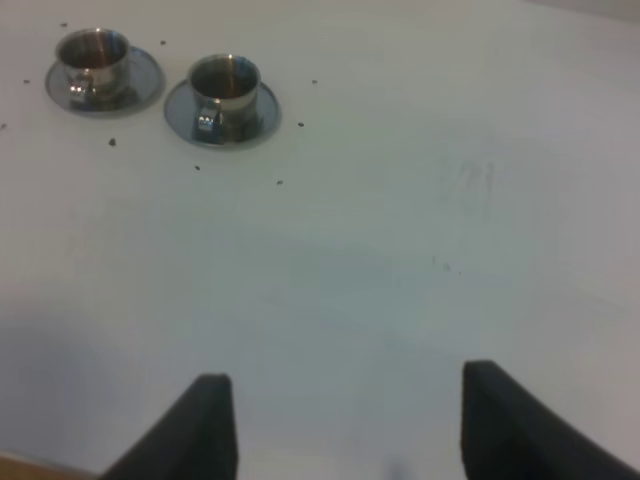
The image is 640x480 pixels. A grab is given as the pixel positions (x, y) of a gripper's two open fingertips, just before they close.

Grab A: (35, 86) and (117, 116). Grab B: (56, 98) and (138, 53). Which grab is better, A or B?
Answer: B

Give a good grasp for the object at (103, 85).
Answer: [[47, 68], [130, 95]]

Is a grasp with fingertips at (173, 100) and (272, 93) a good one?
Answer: Yes

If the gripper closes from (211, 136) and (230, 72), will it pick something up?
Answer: Yes

